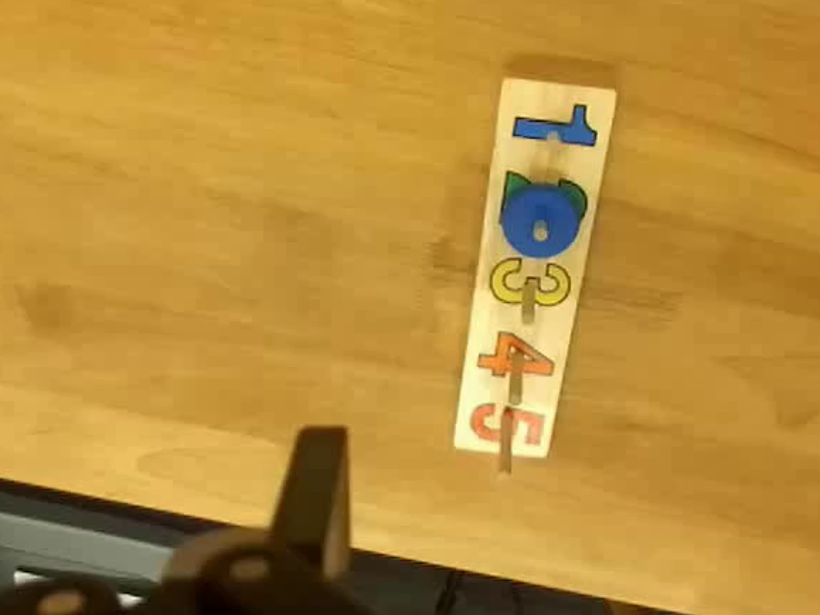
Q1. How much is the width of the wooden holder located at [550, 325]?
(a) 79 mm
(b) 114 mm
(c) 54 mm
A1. c

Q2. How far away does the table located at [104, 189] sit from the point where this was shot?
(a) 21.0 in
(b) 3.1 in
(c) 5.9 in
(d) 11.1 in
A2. a

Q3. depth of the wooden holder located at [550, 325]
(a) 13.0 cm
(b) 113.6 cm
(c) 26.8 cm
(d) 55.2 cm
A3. d

